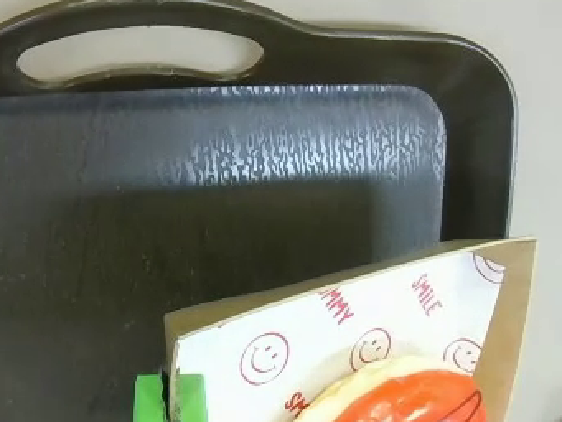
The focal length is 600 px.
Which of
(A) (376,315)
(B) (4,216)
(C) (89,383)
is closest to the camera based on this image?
(A) (376,315)

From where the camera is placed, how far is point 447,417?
173 mm

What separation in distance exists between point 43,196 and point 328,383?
0.408 feet

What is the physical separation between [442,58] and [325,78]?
0.047 m

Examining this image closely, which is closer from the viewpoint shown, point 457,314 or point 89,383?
point 457,314

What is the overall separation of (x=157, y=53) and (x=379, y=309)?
119 mm

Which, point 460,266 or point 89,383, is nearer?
point 460,266

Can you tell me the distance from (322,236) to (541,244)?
0.125 metres

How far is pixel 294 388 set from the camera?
0.535 ft

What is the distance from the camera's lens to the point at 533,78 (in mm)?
265

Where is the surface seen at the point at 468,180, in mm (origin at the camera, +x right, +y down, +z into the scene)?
(81, -13, 249)

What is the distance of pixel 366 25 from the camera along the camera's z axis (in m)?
0.236

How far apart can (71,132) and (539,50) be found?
0.703 ft

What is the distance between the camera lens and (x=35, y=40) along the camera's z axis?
0.578ft

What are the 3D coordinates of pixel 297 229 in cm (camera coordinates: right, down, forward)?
(0.7, 0.8, 24.3)

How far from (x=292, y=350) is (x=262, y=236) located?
84 millimetres

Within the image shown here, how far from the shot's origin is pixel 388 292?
0.570ft

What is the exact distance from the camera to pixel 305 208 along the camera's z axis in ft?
0.794

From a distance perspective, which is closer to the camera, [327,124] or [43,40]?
[43,40]

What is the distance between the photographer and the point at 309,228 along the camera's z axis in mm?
244

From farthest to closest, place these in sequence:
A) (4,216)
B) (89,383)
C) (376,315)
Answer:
1. (89,383)
2. (4,216)
3. (376,315)

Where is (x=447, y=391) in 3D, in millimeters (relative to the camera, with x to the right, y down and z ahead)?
(52, 54, 174)

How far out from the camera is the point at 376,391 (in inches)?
6.46
